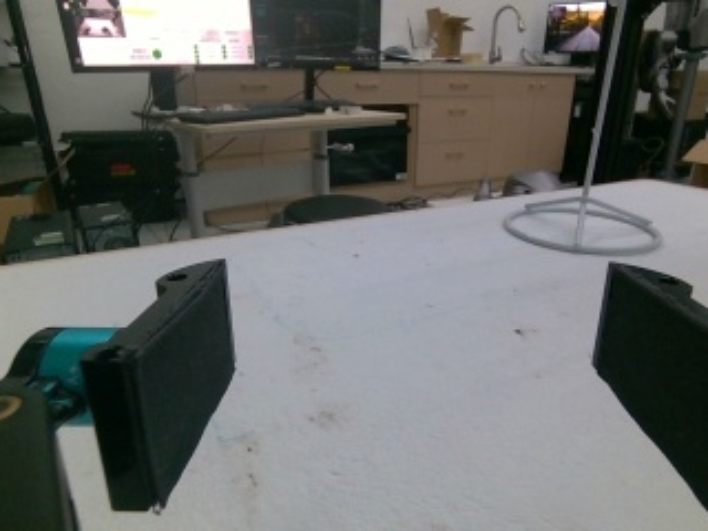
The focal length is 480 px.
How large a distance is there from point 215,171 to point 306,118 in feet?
1.616

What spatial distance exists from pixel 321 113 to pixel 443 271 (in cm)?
129.8

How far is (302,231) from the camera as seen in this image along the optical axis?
496 millimetres

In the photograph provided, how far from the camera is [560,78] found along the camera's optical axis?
2.682 m

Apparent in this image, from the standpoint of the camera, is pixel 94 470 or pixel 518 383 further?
pixel 518 383

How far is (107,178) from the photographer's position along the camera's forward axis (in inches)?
82.67

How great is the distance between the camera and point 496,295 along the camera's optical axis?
0.355 m

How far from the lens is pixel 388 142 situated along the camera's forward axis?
2.289 m

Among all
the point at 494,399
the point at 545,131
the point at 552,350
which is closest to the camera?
the point at 494,399

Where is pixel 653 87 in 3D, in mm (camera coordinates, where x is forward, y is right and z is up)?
(2222, 1423, 846)

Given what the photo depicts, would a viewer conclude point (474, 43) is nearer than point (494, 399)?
No

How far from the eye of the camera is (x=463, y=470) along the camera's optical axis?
0.615 feet

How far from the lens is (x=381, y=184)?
7.677ft

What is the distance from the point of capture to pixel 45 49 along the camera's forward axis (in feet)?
7.984

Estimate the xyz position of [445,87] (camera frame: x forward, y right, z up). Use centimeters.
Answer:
(233.6, 45.0, 87.3)

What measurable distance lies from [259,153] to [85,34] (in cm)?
66.2

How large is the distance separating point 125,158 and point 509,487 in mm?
2236

